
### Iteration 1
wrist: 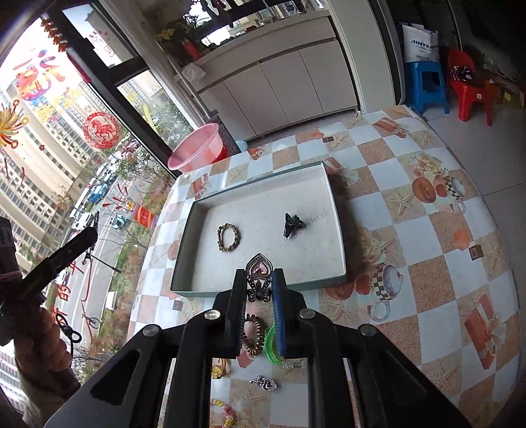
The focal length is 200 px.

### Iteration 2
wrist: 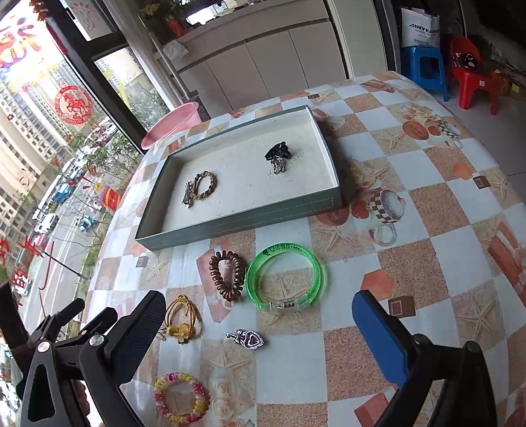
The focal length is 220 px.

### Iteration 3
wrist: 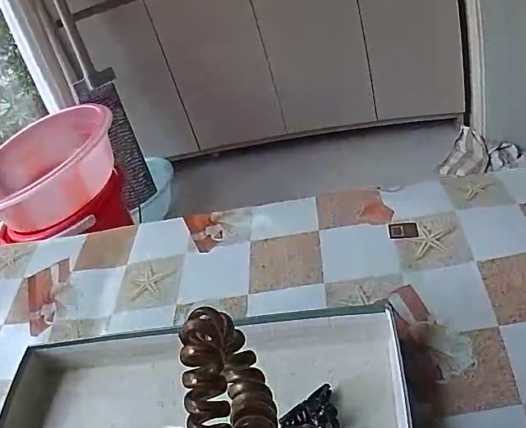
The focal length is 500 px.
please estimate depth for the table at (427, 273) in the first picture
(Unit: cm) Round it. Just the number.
19
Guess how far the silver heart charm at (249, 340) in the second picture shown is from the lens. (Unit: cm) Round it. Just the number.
18
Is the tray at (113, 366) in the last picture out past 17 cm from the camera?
yes
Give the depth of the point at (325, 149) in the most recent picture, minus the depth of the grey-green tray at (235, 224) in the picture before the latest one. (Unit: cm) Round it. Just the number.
135
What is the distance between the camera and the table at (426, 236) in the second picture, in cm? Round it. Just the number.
18
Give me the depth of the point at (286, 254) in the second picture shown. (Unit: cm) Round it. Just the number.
23
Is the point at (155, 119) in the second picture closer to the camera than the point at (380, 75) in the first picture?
no
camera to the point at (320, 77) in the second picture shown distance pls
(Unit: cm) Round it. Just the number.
130
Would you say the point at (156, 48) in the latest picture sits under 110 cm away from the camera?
no
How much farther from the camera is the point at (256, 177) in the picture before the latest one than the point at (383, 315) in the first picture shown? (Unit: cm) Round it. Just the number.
13
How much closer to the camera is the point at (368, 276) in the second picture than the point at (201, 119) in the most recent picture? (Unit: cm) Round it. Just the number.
140
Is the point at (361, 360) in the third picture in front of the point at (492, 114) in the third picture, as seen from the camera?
yes
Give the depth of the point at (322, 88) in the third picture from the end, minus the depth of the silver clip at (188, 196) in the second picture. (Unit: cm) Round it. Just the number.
81
